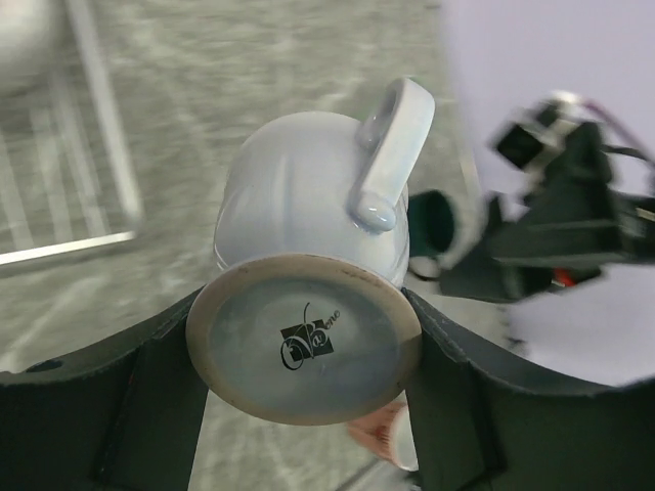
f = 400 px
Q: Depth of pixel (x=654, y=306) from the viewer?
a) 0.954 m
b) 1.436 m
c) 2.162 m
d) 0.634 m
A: d
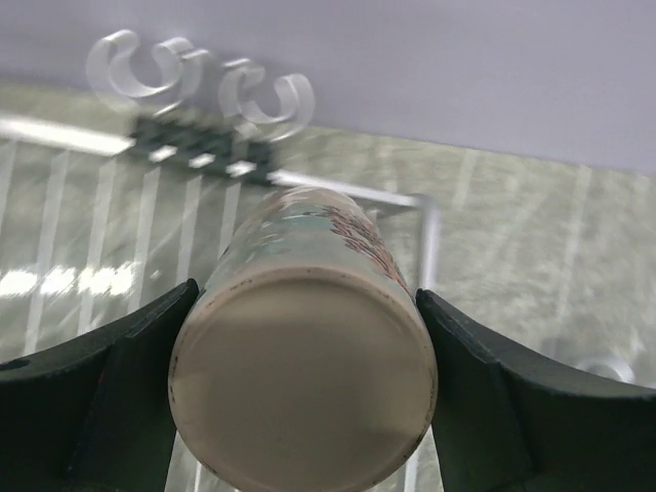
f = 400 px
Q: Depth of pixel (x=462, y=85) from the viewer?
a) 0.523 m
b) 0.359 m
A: b
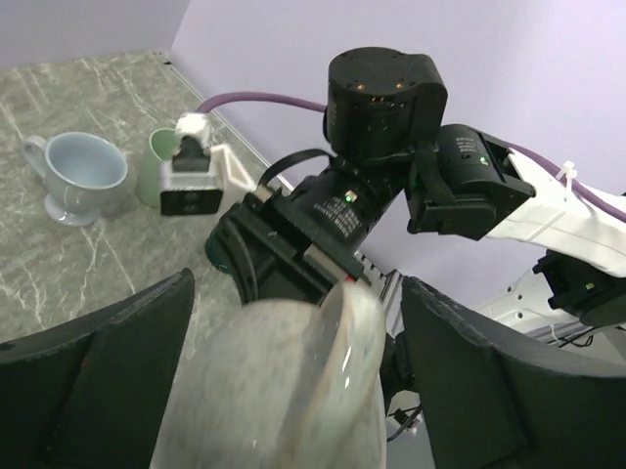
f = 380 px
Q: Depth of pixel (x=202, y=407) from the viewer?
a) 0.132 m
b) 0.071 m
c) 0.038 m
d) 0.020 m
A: a
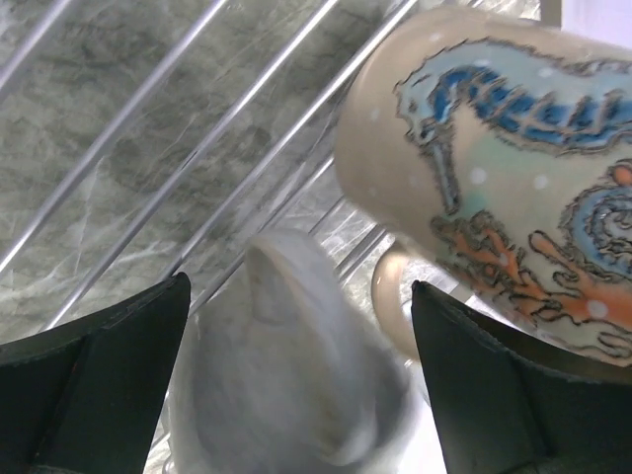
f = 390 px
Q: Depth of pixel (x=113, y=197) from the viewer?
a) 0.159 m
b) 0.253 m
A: a
